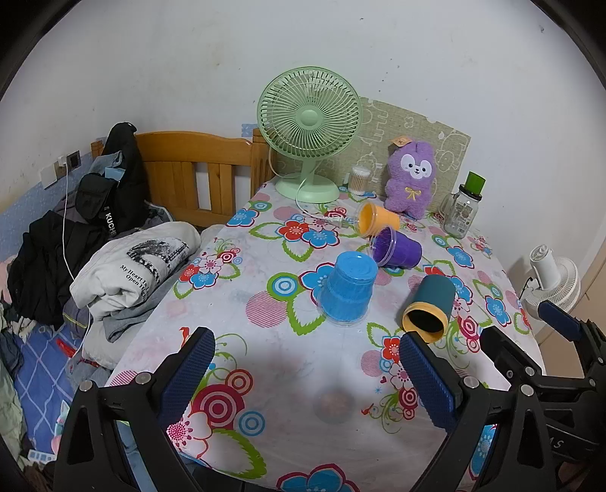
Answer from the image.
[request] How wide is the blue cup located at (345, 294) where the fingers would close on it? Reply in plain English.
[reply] The true width of the blue cup located at (345, 294) is 0.059 m.
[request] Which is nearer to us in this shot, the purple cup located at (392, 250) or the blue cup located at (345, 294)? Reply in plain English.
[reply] From the camera's viewpoint, the closer of the purple cup located at (392, 250) and the blue cup located at (345, 294) is the blue cup.
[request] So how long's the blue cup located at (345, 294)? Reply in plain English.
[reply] In real life, the blue cup located at (345, 294) is about 0.096 m long.
